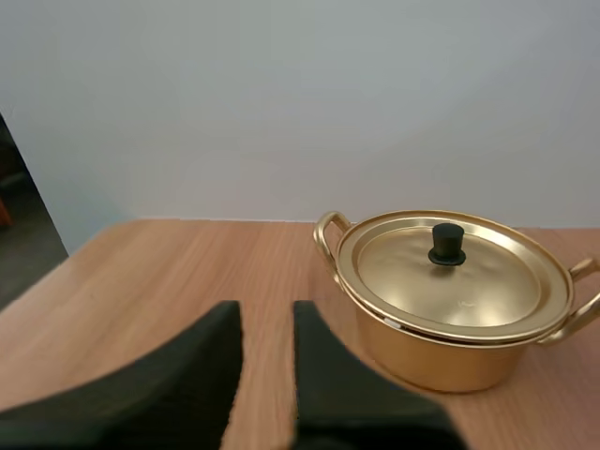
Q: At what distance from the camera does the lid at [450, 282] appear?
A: Approximately 25.5 cm
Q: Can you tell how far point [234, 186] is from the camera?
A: Approximately 49.1 cm
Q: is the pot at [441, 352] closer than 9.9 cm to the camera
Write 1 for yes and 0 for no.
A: 0
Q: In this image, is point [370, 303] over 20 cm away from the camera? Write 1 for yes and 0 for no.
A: 1
